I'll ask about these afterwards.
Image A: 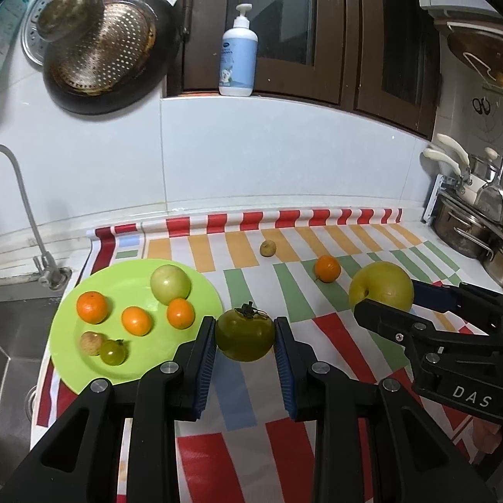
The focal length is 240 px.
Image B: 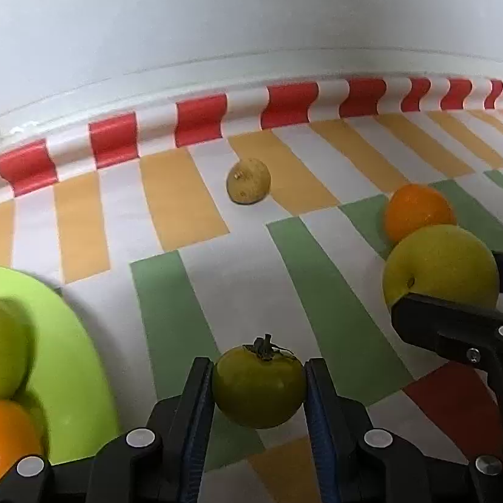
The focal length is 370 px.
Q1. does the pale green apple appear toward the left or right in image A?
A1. left

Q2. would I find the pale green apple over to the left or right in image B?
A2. right

